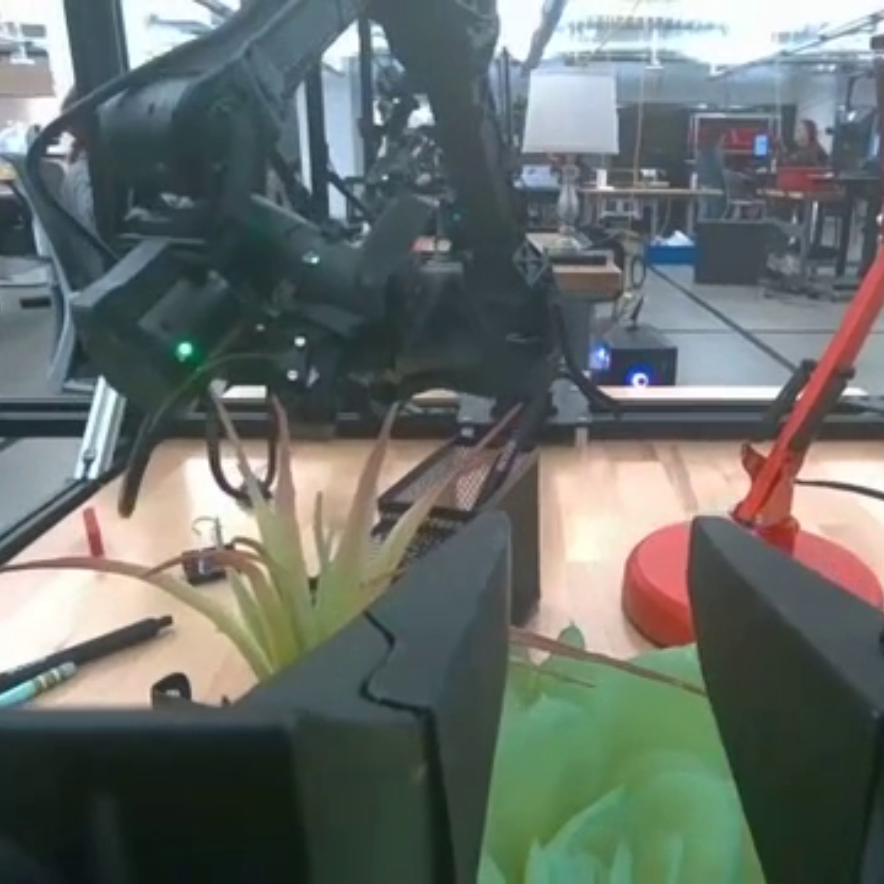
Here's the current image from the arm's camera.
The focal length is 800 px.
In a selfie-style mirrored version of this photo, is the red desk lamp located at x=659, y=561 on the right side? No.
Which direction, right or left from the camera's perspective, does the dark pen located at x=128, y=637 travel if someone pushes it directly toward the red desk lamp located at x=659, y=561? Right.
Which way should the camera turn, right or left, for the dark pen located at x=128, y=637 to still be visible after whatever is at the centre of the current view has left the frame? Left.
